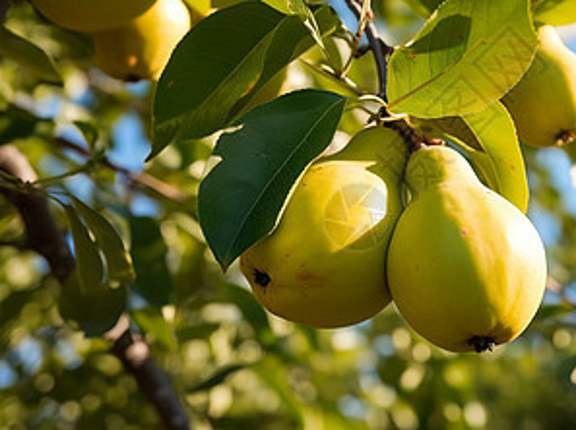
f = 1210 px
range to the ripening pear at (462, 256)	536 mm
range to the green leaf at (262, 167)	535 mm
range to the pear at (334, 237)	541 mm
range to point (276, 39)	587 mm
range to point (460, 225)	544 mm
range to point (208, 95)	599 mm
